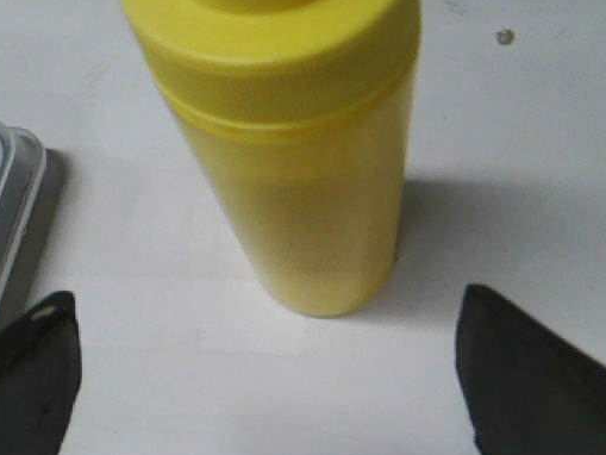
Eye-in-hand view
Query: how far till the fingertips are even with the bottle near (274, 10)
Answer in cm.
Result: 1.0 cm.
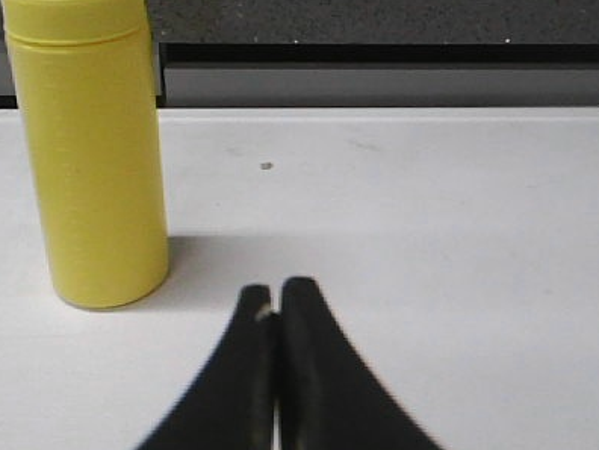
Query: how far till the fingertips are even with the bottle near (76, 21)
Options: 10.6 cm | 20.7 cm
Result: 20.7 cm
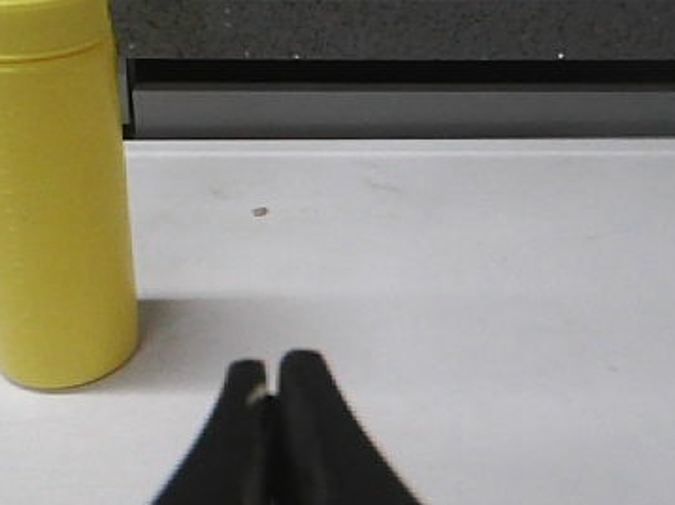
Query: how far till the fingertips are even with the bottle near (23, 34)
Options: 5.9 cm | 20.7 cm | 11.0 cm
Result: 20.7 cm
